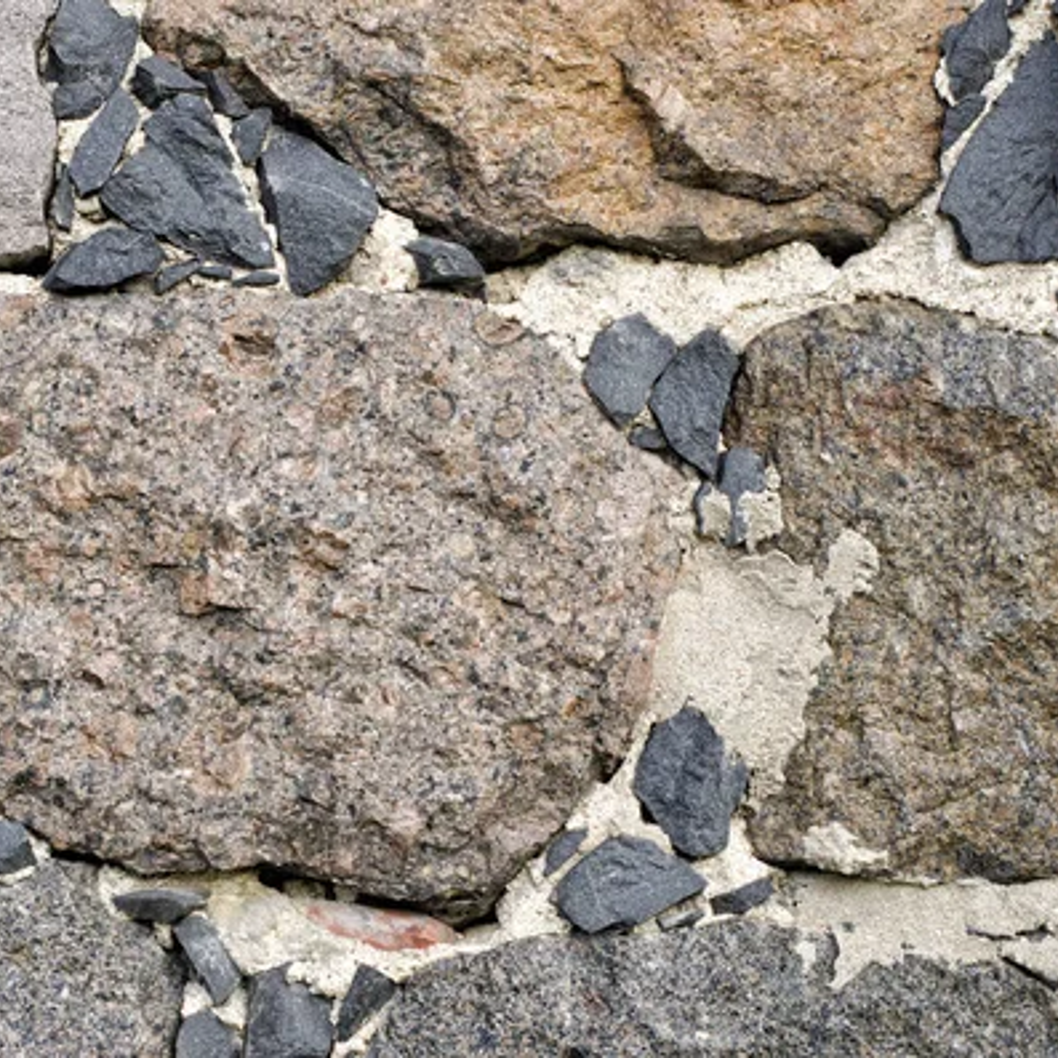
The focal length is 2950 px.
line length the dark gray stone shard at pixel column 1014, row 169 to the angular stone fragment at pixel column 243, row 587:
0.44 meters
range to the dark gray stone shard at pixel column 1014, row 169:
1.45 meters
depth at the angular stone fragment at pixel column 243, row 587:
1.36 meters
viewer distance to the spot at column 174, row 619:
1.36 meters
real distance the spot at column 502, row 6 to the spot at column 174, row 619:
0.34 meters
camera depth of the spot at column 1024, row 273:
1.45 meters
depth reading for the spot at column 502, row 6:
1.42 meters
